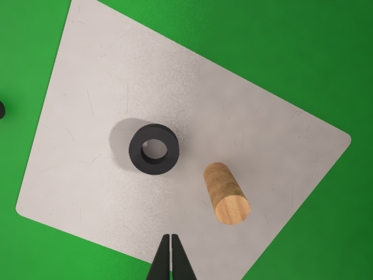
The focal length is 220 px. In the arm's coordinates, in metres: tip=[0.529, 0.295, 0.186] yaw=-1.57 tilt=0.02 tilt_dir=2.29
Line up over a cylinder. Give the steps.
Cylinder: pixel (225, 194)
Going straight down, the gripper lands at: (170, 149)
Offset right in the picture ≈ 0.053 m
Offset up in the picture ≈ -0.026 m
Picture right, in the arm's axes = (cos(yaw), sin(yaw)) = (cos(-1.57), sin(-1.57)) = (0.001, -1.000)
Picture up, in the arm's axes = (-sin(yaw), cos(yaw)) = (1.000, 0.001)
Move = offset right × picture right + offset up × picture up = 0.053 × (0.001, -1.000) + (-0.026) × (1.000, 0.001) = (-0.026, -0.053) m
Target = tip + move = (0.529, 0.295) + (-0.026, -0.053) = (0.503, 0.242) m
Length of the move = √((-0.026)² + (-0.053)²) = 0.059 m
Lined up to begin with (within 0.02 m)? 0.059 ≥ 0.02, so no
